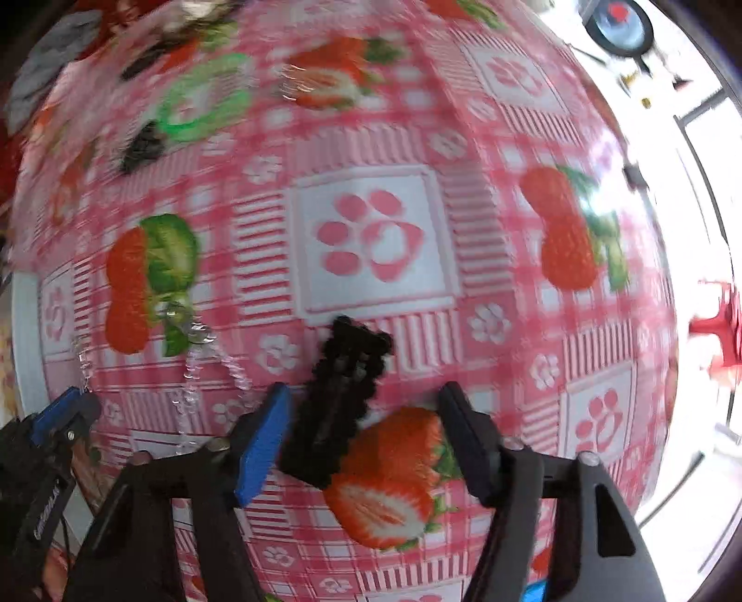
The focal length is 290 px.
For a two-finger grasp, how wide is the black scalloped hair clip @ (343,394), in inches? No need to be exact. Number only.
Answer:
1
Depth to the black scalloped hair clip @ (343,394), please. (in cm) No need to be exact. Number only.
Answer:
12
